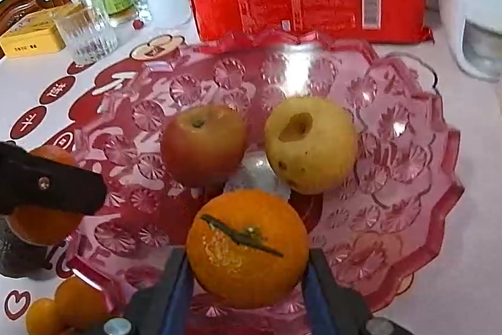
[request] Compute the norm of the vector from the yellow tissue box near column 33, row 35 to the red apple near column 204, row 142. [millimeters]
[reply] About 501 mm
[request] Looking at the red apple, how wide is it (millimeters)?
[reply] About 65 mm
[request] Which one's further back, the yellow tissue box near column 33, row 35 or the red apple?
[reply] The yellow tissue box
